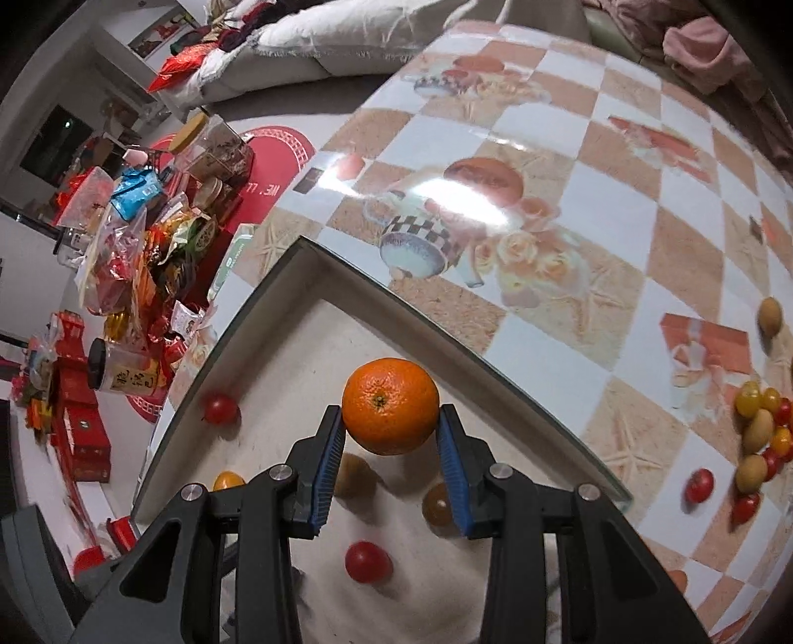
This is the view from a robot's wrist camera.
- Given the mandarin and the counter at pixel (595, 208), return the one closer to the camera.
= mandarin
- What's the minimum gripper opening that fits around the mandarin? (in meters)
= 0.037
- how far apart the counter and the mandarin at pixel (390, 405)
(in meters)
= 0.167
